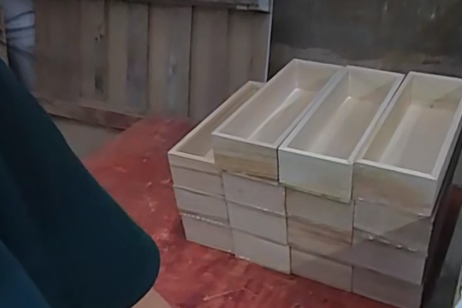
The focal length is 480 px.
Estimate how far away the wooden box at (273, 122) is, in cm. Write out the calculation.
Endpoints: (301, 59), (235, 172)
Real size ≈ 21.1 cm
Apparent size = √((301 - 235)² + (172 - 59)²) = 131 px
Distance = focal length × real size / apparent size = 480 × 21.1 / 131 = 77.3 cm
